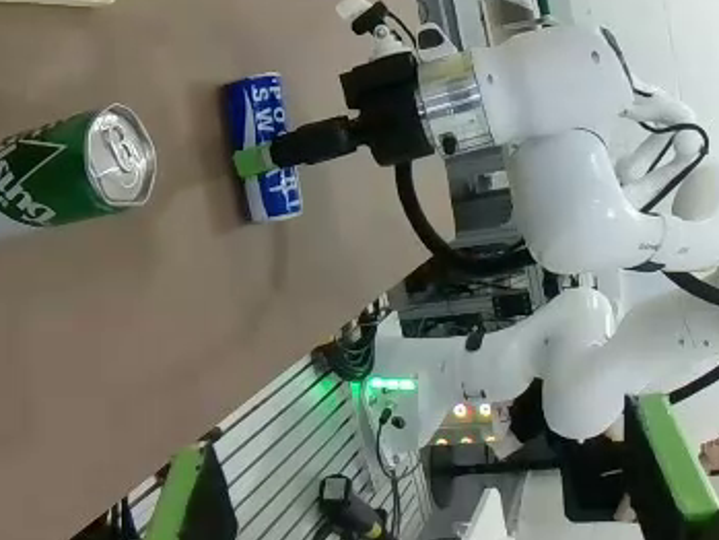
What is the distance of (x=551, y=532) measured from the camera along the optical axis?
4135mm

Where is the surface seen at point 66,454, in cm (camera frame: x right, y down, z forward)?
(-19.3, 12.3, 46.0)

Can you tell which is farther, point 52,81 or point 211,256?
point 211,256

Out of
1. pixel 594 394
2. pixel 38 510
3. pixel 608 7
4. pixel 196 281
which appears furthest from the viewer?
pixel 608 7

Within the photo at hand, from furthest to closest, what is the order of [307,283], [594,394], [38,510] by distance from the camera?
[594,394] → [307,283] → [38,510]

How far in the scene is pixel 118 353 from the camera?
1.707ft

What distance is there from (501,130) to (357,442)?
691mm

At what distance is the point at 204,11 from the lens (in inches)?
25.64

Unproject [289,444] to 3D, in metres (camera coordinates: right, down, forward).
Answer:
(-0.095, 0.234, 0.986)

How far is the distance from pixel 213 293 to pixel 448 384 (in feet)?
1.97

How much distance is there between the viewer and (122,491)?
0.50 metres

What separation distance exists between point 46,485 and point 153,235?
0.21 meters

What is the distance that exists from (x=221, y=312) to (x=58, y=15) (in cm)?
28.4

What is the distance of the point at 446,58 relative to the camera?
2.022 ft

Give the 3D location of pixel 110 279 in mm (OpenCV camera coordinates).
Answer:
(-180, 8, 521)

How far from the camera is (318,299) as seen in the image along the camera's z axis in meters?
0.81

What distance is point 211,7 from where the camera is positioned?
665 mm

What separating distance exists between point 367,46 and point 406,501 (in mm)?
790

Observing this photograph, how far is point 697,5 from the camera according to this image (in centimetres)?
403.8

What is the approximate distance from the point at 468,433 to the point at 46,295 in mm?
3157

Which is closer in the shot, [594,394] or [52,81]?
[52,81]

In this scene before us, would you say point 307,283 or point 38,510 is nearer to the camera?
point 38,510

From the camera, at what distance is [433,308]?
3.21 m
